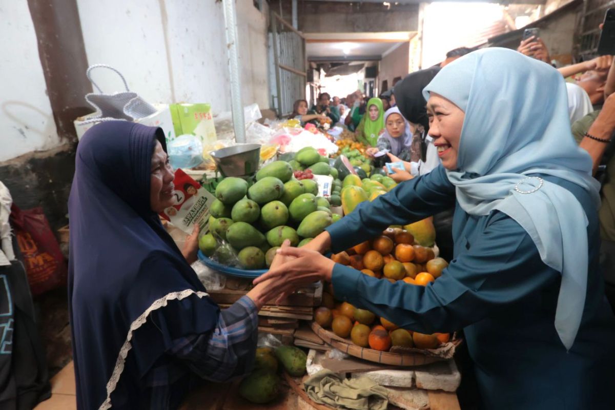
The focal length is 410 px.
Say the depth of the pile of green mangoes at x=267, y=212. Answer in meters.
1.425 meters
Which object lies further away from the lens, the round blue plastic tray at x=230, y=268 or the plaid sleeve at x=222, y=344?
The round blue plastic tray
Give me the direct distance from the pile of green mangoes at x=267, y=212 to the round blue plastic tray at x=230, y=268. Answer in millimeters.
228 millimeters
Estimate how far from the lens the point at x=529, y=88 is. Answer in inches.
42.2 inches
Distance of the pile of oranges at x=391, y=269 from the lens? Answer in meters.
1.367 meters
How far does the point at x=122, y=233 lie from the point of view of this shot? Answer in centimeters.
98.6 centimeters
